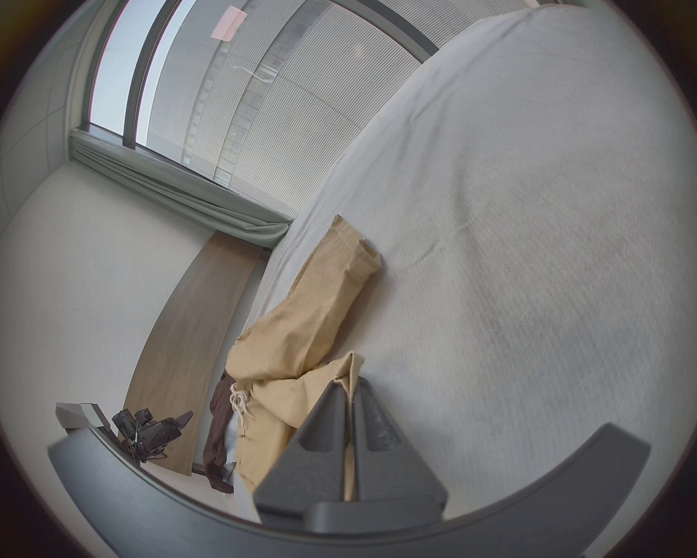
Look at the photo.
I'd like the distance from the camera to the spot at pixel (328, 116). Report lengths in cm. Roughly 84.5 cm.
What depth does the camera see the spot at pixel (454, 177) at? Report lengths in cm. Looks like 13.3 cm.
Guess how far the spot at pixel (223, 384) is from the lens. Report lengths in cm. I'd say 45.9 cm.
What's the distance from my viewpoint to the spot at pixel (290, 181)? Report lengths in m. The spot at pixel (290, 181) sits about 1.134 m away.
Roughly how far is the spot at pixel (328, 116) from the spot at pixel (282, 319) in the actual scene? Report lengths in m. Approximately 1.117 m.
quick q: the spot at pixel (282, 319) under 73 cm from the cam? Yes.
